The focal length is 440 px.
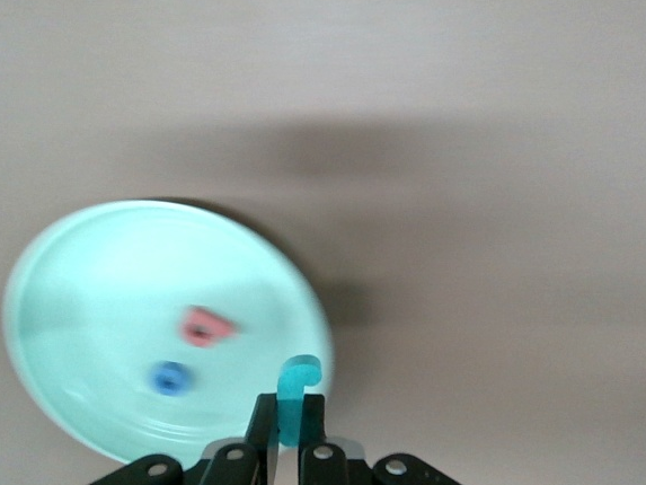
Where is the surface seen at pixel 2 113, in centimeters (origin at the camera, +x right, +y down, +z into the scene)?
(-18.3, -7.4, 24.6)

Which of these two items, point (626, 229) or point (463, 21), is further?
point (626, 229)

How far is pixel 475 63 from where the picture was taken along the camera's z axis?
9.16 inches

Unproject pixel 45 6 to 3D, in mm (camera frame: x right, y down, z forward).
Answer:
(-145, -124, 228)

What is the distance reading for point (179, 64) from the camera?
236mm

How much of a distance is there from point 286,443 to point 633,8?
10.33 inches

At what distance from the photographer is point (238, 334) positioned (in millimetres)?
281

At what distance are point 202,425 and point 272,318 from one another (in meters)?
0.10

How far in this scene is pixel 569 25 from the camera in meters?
0.23

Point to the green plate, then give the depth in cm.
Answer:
(76, 307), 27.4 cm

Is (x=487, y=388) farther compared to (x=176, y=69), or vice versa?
(x=487, y=388)

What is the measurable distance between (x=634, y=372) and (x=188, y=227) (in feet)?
1.00

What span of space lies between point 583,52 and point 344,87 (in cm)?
12.5

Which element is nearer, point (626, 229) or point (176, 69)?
point (176, 69)

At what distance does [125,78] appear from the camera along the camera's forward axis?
239 millimetres

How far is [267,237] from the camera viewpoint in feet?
0.88

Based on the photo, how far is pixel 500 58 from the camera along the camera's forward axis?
23.2 cm

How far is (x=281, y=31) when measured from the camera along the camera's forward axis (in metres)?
0.23
